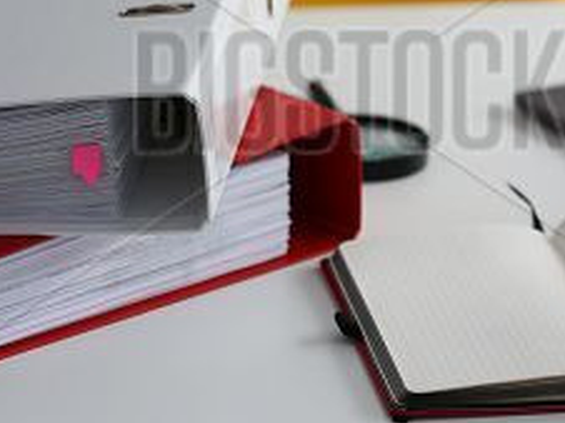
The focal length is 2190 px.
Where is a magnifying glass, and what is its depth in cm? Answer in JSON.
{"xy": [381, 141], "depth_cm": 150.3}
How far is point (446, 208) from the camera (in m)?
1.414
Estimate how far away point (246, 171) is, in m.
1.281
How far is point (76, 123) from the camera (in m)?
1.186
